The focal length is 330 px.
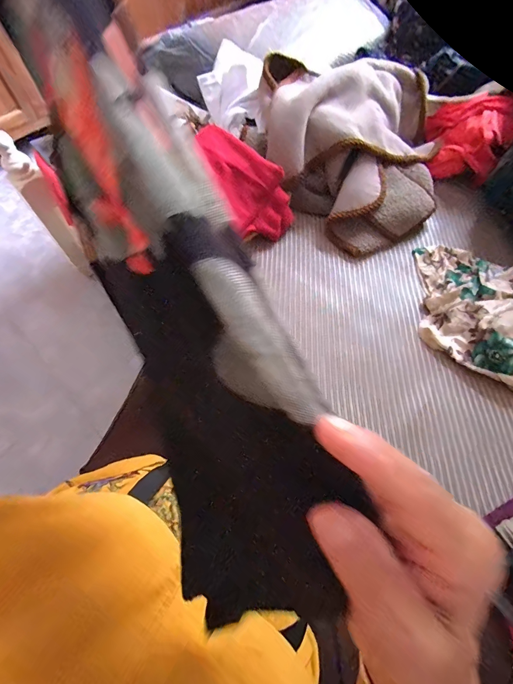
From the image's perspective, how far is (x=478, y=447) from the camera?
48.4 centimetres

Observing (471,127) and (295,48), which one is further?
(295,48)

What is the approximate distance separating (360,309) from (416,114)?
1.718 ft

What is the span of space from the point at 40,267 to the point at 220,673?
134.8cm

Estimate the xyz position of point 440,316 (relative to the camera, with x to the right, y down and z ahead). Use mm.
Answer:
(316, -43, 560)

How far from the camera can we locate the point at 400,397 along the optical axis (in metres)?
0.520

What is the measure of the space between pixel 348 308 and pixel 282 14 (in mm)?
812

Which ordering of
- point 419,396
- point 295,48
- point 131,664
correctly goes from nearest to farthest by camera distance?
1. point 131,664
2. point 419,396
3. point 295,48

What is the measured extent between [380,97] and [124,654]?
0.907m

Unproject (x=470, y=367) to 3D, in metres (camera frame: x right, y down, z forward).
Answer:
(0.344, 0.041, 0.522)

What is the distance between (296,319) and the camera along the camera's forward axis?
0.583 m

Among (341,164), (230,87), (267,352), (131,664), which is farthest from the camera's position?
(230,87)

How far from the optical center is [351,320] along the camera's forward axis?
0.576 m

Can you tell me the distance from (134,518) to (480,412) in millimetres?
519

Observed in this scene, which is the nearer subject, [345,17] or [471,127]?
[471,127]

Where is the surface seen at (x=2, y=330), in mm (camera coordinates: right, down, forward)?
(-837, -38, 1074)

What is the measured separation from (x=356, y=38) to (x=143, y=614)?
1.187 meters

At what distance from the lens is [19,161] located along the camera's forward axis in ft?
2.575

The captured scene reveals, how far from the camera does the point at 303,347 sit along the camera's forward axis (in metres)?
0.559

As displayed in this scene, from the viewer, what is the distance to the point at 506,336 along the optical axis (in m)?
0.497

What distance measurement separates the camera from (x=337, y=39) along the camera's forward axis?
828 mm

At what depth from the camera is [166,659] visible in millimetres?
191

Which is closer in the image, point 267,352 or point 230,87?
point 267,352
